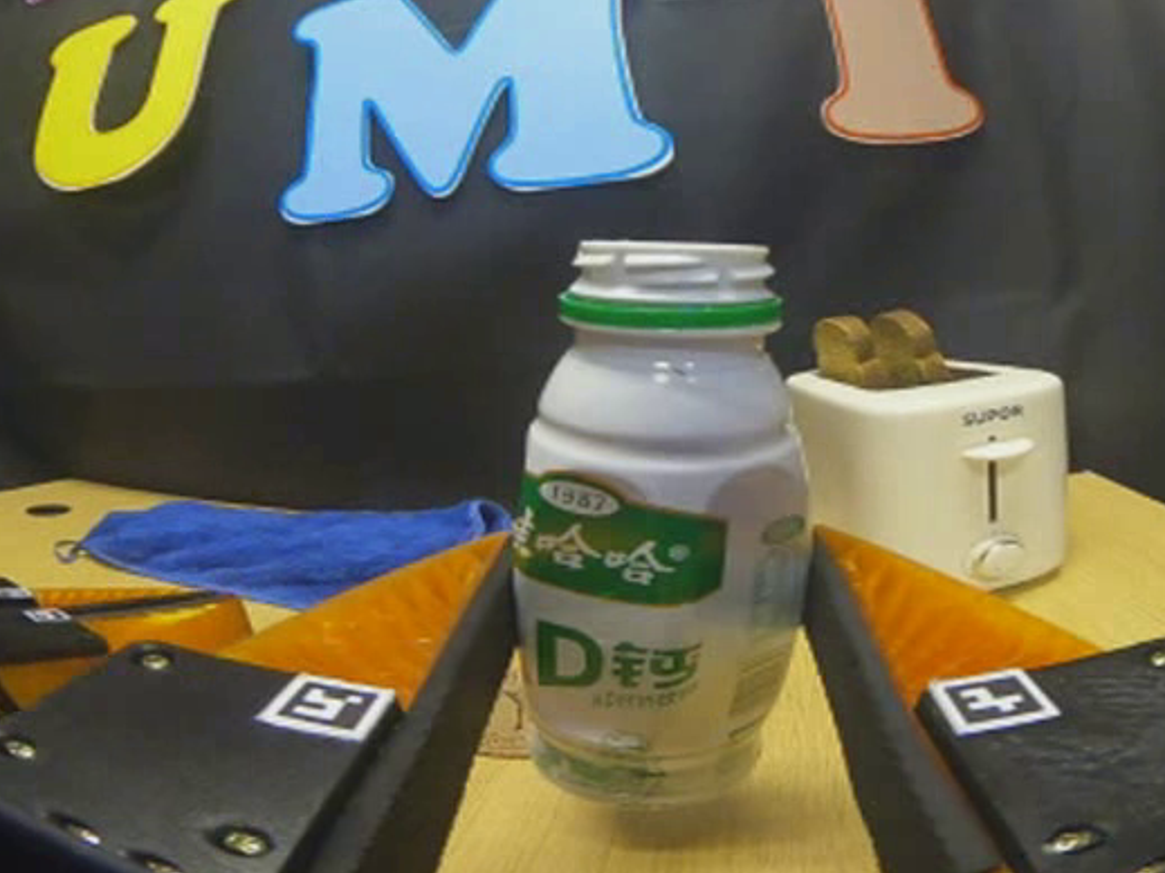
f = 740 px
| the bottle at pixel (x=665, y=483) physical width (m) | 0.052 |
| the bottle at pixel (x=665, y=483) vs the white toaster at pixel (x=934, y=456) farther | white toaster |
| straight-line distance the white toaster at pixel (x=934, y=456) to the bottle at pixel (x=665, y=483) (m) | 0.260 |
